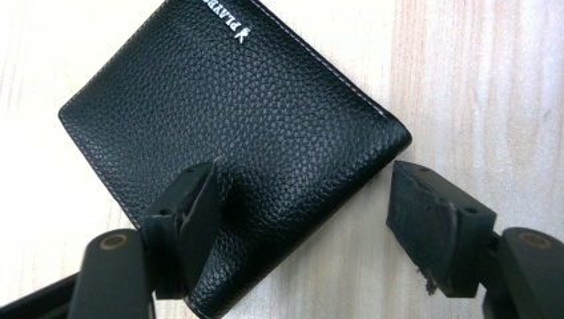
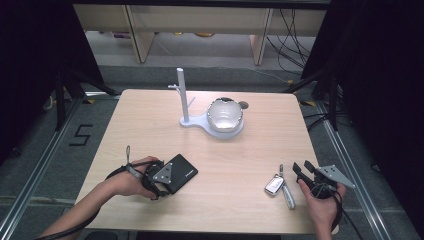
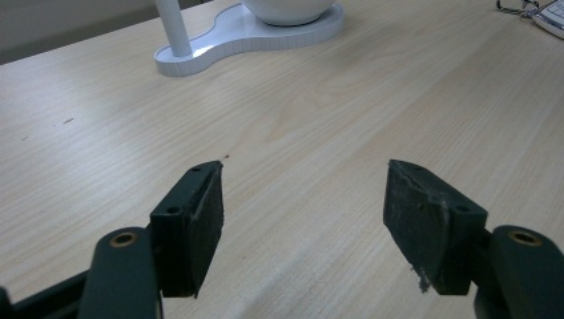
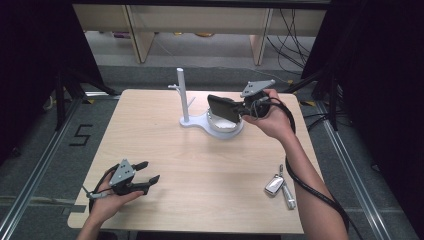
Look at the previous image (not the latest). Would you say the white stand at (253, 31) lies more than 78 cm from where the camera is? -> No.
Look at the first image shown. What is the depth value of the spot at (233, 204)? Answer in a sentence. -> That's 9.4 cm.
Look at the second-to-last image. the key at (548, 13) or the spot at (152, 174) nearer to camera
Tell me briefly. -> The spot at (152, 174), it seems.
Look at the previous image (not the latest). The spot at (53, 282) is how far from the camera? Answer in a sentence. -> I'd say 13.8 cm.
